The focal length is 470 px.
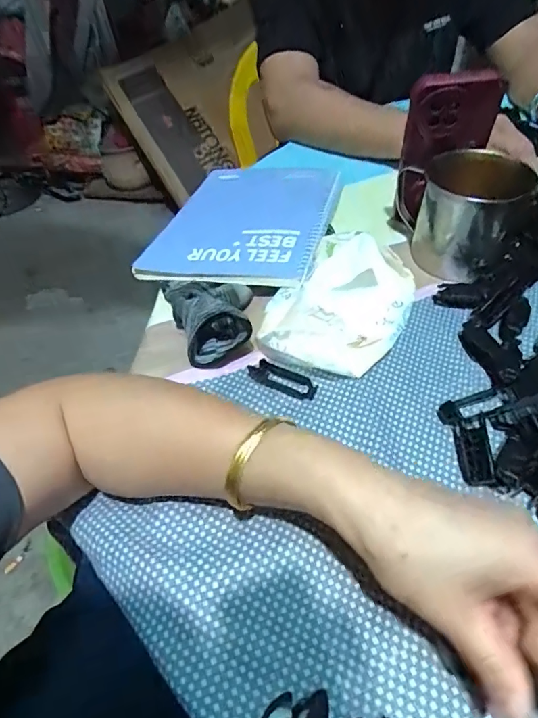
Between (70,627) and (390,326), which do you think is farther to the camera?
(70,627)

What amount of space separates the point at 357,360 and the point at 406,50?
0.92m

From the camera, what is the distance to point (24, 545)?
3.721 ft

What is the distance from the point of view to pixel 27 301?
2.29m

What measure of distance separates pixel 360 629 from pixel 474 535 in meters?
0.10

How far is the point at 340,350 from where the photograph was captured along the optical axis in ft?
1.19

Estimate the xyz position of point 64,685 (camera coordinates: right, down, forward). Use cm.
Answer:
(-27.9, 44.6, 64.2)

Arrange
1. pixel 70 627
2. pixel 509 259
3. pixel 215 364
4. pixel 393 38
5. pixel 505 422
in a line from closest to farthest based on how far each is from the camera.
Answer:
pixel 505 422, pixel 215 364, pixel 509 259, pixel 70 627, pixel 393 38

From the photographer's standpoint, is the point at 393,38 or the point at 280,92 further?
the point at 393,38

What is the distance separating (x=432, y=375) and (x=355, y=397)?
67mm

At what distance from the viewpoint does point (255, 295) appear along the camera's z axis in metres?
0.44

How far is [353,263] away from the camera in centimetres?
40.6

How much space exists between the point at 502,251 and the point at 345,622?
0.36m

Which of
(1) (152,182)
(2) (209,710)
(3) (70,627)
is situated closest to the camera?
(2) (209,710)

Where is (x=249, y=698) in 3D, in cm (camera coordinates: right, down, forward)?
(-1.0, 16.8, 23.3)

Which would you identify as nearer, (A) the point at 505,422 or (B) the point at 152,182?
(A) the point at 505,422

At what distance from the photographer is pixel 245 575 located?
0.27 metres

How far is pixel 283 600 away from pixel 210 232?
54.9 centimetres

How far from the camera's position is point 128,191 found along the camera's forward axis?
270.7 cm

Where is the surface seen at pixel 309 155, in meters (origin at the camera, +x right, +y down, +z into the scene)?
(0.055, -0.279, 0.643)

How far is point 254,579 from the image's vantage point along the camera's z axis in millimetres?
268

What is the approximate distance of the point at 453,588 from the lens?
197 mm

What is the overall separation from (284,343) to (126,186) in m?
2.65
